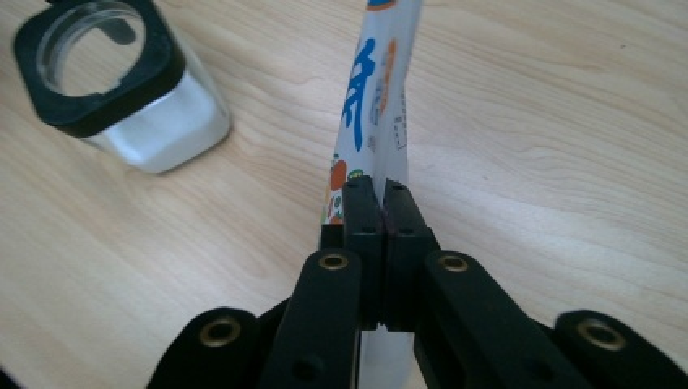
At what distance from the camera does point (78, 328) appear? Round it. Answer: Approximately 22 cm.
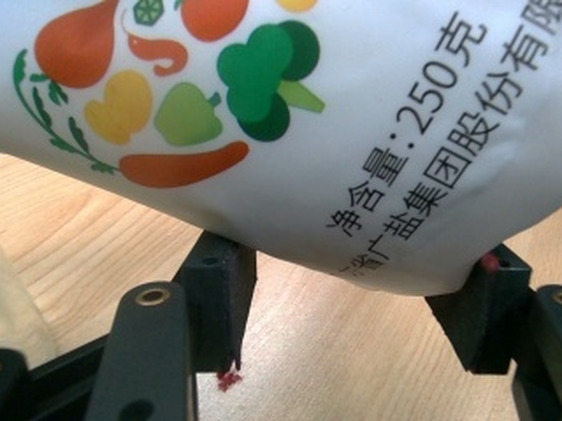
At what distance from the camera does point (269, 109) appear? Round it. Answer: Approximately 6 cm.
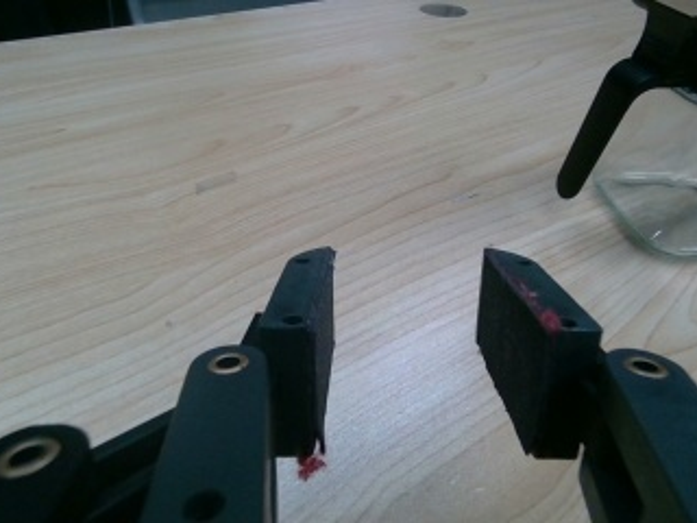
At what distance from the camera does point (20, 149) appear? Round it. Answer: Approximately 26 cm.
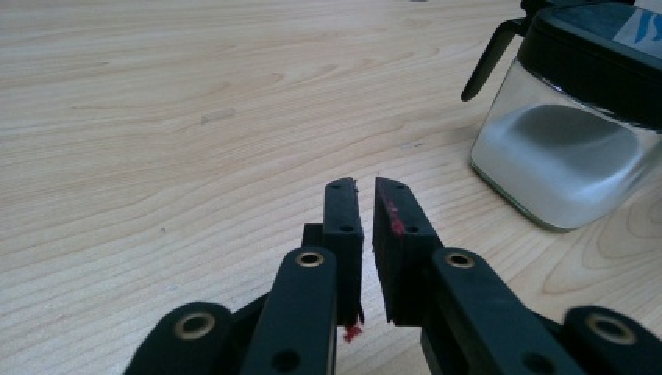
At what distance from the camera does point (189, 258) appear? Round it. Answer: Approximately 15 cm.
